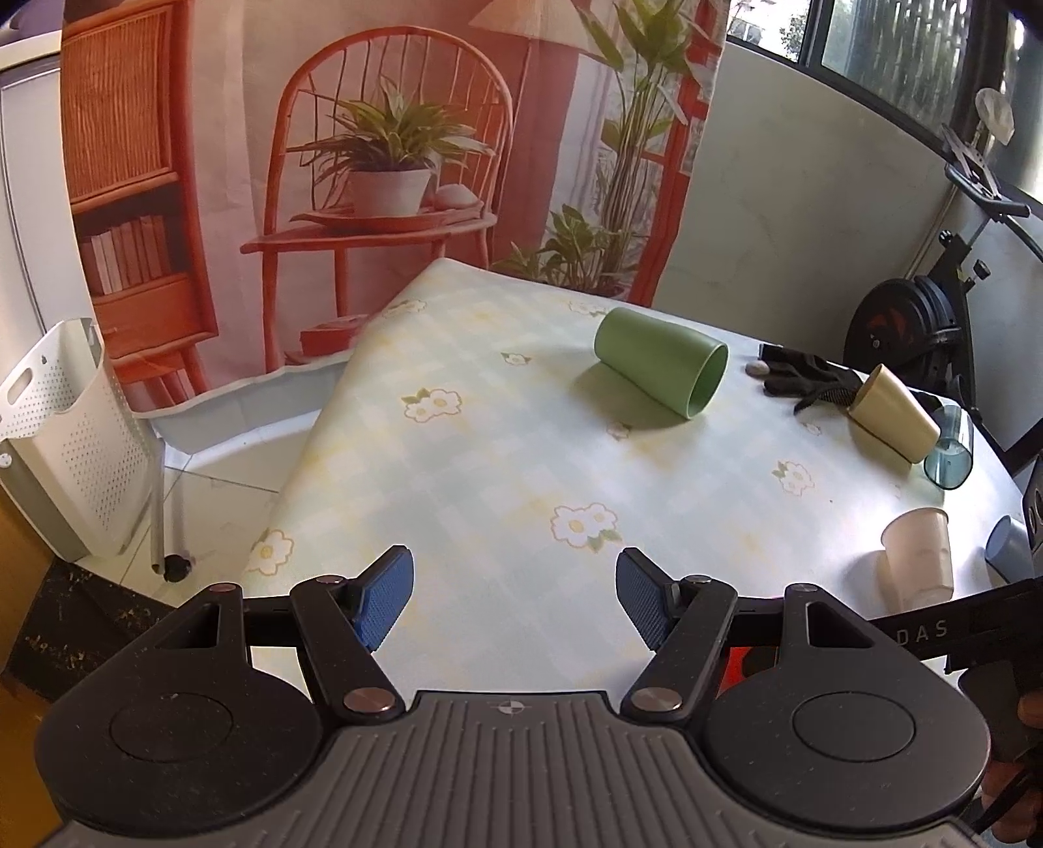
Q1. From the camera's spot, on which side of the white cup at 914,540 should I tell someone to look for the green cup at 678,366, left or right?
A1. left

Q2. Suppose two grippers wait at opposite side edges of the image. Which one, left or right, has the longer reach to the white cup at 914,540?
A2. left

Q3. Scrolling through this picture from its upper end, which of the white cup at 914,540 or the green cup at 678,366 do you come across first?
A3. the green cup

